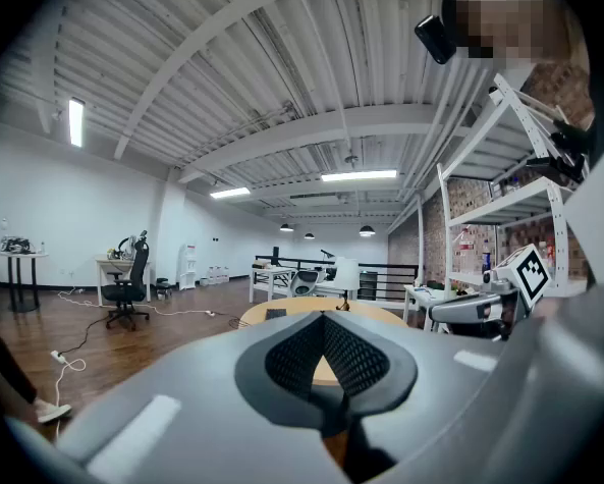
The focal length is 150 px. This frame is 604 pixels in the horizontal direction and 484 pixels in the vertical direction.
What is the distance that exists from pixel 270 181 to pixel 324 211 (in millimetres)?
2092

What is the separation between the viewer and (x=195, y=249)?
3.731 m

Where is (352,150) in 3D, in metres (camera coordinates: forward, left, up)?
(2.409, -0.903, 1.647)

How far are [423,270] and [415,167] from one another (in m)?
2.153

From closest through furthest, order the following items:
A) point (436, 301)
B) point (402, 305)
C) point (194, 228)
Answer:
point (436, 301)
point (402, 305)
point (194, 228)

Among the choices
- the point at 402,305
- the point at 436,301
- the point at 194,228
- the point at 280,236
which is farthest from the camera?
the point at 280,236

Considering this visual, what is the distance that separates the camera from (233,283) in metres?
4.766

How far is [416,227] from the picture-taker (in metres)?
3.366

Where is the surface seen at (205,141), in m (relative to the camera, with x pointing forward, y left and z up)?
(2.295, 1.830, 1.869)

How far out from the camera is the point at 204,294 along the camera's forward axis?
3.264 m

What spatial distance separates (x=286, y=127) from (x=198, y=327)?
311.9cm

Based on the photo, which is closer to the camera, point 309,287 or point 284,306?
point 284,306

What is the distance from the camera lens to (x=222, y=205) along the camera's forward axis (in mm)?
4880

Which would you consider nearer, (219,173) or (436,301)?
(436,301)

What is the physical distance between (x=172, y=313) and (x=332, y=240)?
489.4 centimetres

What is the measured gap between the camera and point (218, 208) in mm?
4736

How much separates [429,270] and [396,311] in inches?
43.69

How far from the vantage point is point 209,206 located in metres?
4.413

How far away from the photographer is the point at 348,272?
86.5cm

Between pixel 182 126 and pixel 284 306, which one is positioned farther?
pixel 182 126

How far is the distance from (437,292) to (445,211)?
937mm

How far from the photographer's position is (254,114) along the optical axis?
1.773 m

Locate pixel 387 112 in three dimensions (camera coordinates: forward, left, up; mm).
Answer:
(1331, -1005, 1542)
